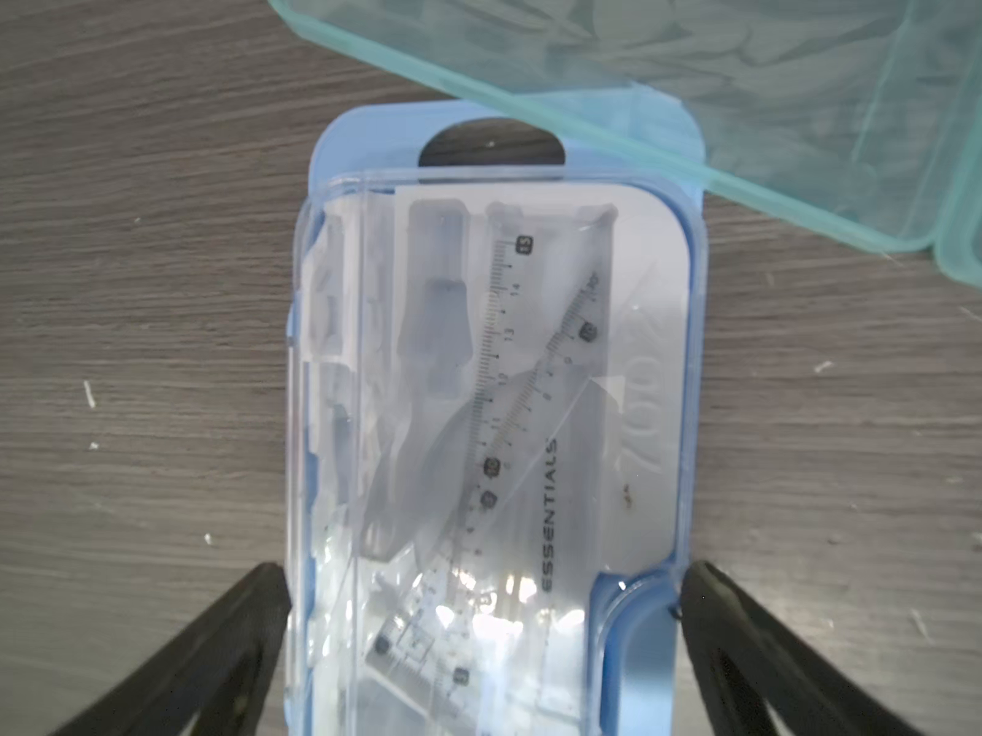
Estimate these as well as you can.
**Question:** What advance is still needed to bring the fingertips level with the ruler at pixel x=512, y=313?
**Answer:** Around 0.023 metres forward.

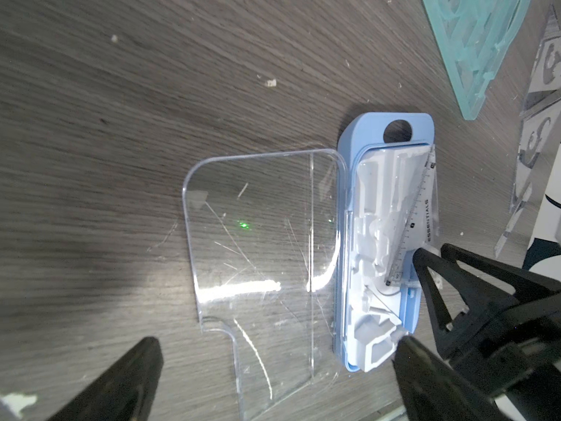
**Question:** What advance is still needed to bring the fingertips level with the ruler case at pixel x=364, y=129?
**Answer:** Around 0.104 metres forward.

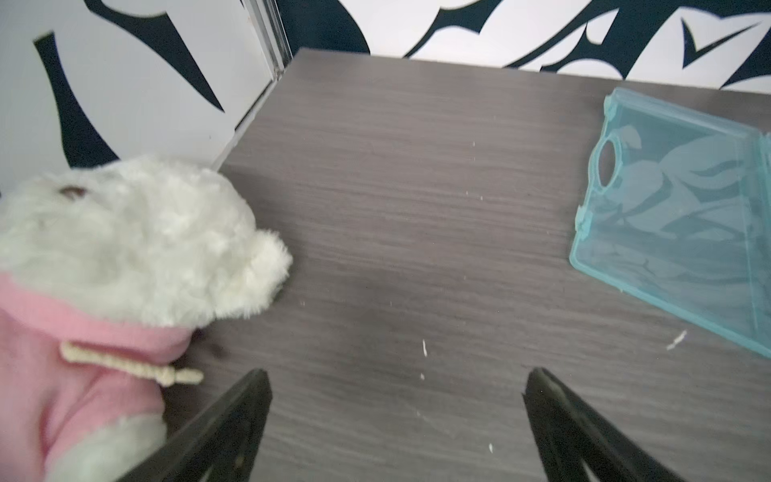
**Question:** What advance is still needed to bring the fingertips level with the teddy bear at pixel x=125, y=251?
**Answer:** Around 0.065 metres forward.

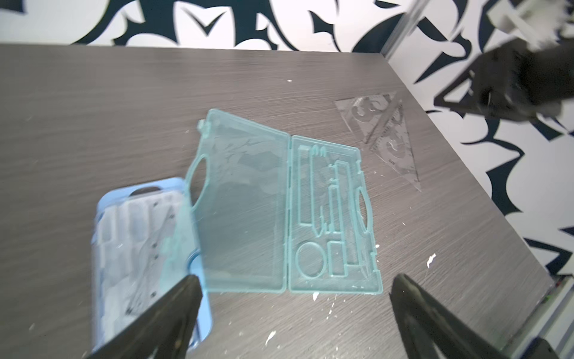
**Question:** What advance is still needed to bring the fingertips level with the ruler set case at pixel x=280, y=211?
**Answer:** Around 0.208 metres forward.

